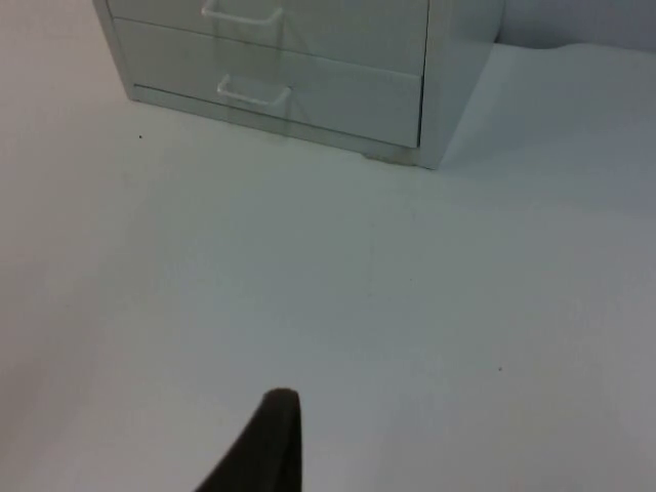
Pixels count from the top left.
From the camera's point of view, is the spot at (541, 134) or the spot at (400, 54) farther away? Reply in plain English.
That's the spot at (541, 134).
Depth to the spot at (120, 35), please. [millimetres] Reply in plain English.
619 mm from the camera.
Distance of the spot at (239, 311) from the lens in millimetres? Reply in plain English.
It's roughly 491 mm from the lens.
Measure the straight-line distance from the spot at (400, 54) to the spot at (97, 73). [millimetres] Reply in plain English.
I get 392 mm.
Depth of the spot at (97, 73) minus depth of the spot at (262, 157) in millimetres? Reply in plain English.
Looks like 114 mm.
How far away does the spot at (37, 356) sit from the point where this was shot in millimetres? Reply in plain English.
474 mm or so.
